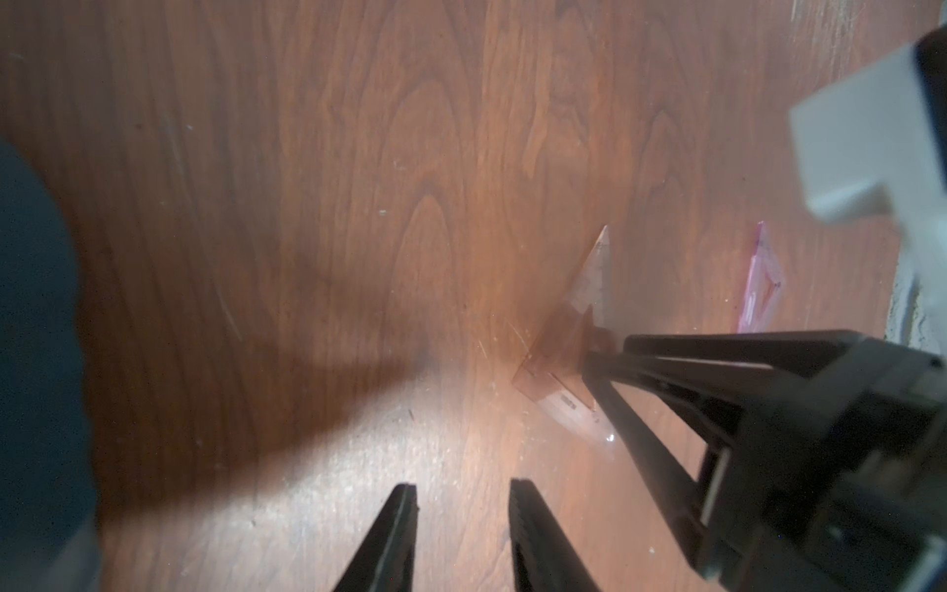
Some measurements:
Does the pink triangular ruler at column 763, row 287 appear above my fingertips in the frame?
Yes.
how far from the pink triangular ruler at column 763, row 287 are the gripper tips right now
From the fingertips, the distance to the pink triangular ruler at column 763, row 287 comes to 27 cm.
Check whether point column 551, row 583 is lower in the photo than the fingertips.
Yes.
